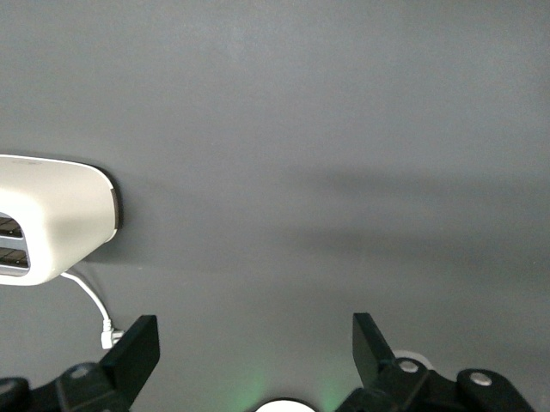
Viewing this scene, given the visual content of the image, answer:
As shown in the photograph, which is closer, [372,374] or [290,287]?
[372,374]

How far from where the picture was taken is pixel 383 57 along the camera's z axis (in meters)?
0.436

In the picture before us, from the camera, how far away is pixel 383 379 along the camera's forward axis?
0.101 metres

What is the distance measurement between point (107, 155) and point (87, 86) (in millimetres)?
104

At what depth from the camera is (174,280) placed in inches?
23.04

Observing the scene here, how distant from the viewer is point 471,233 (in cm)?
50.6

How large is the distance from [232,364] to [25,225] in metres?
0.432

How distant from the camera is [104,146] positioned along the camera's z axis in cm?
51.4

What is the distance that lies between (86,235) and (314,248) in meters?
0.336

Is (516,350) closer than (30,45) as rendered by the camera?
No

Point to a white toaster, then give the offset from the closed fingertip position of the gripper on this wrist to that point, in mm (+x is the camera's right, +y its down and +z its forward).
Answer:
(51,218), offset (-261, -52, 232)

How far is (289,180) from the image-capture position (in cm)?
50.5

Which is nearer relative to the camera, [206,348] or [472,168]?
[472,168]

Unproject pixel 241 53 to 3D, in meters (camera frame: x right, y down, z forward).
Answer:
(-0.050, -0.212, 0.451)

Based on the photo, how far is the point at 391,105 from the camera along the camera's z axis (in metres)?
0.455

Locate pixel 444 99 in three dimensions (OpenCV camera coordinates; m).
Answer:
(0.225, -0.148, 0.446)

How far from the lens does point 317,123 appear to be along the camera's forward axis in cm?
47.3

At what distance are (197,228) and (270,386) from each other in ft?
1.156
